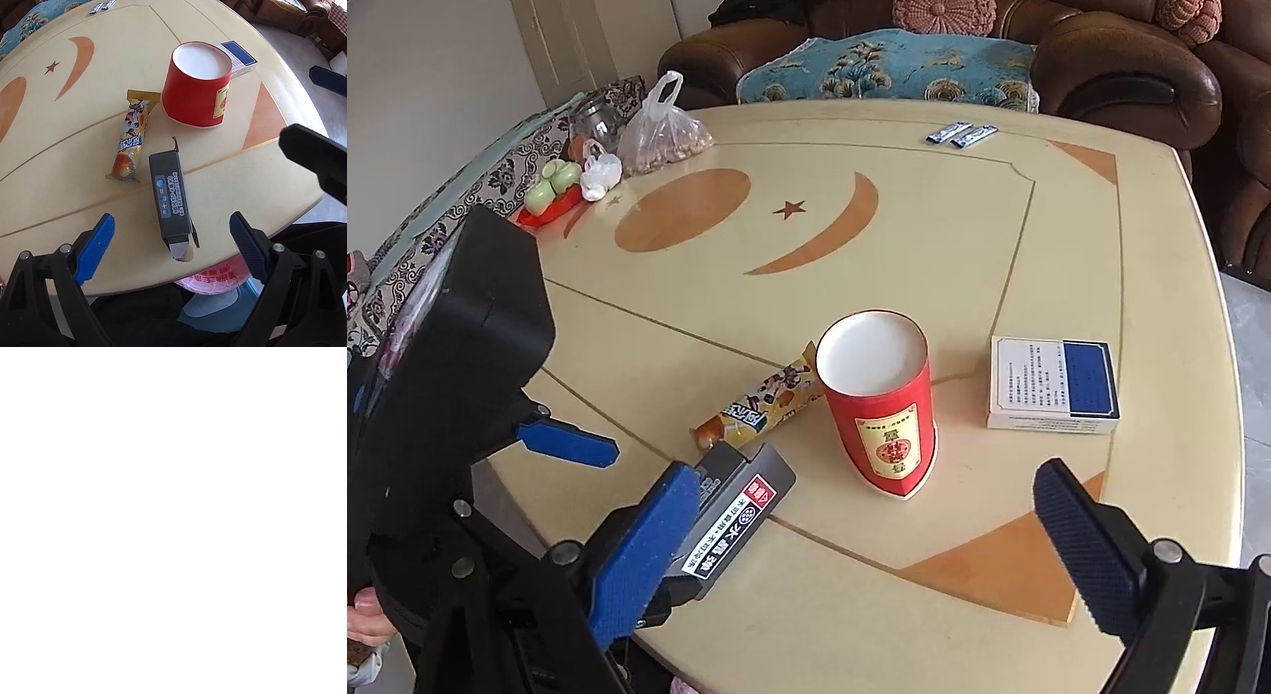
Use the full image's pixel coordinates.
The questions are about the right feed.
In terms of distance to the camera, between the wrapper near column 761, row 411 and the cup near column 884, row 404 the larger belongs to the wrapper.
The distance between the camera and the carton near column 741, row 508 comes out to 20.7 cm.
A straight line from the carton near column 741, row 508 to the blue-and-white box near column 1053, row 387 would be 19.5 cm long.
In reality, the cup near column 884, row 404 is 4.7 cm wide.
